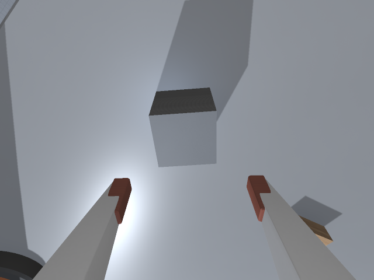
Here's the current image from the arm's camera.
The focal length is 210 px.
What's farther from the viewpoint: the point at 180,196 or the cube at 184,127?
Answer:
point at 180,196
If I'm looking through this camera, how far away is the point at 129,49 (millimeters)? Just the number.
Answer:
131
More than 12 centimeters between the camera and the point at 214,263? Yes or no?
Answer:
Yes.
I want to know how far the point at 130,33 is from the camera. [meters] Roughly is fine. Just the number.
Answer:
0.13
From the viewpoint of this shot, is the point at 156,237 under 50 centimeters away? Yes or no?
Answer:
Yes.
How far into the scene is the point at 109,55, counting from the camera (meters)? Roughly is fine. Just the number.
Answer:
0.13
